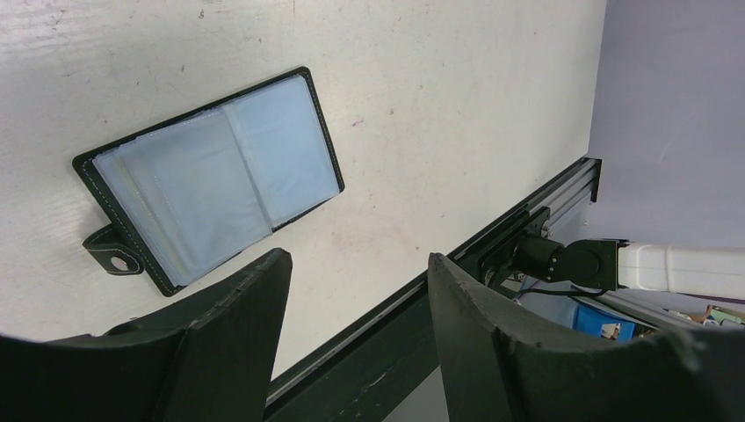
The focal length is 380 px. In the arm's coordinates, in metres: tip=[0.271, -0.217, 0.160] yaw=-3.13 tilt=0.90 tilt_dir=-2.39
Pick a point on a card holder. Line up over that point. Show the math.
Card holder: pixel (213, 178)
Going straight down, the gripper lands at: (218, 189)
Offset right in the picture ≈ -0.002 m
Offset up in the picture ≈ 0.008 m
Picture right, in the arm's axes = (cos(yaw), sin(yaw)) = (cos(-3.13), sin(-3.13)) = (-1.000, -0.012)
Picture up, in the arm's axes = (-sin(yaw), cos(yaw)) = (0.012, -1.000)
Move = offset right × picture right + offset up × picture up = -0.002 × (-1.000, -0.012) + 0.008 × (0.012, -1.000) = (0.002, -0.008) m
Target = tip + move = (0.271, -0.217) + (0.002, -0.008) = (0.273, -0.225) m
Distance to move = √(0.002² + (-0.008)²) = 0.008 m
Lined up before the move (within 0.02 m)? 0.008 < 0.02, so yes
